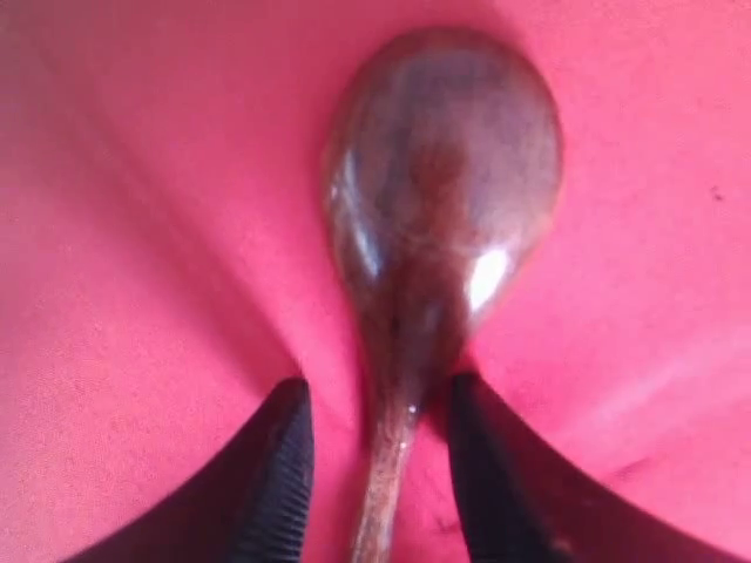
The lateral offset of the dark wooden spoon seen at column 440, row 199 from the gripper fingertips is 1 cm to the right.
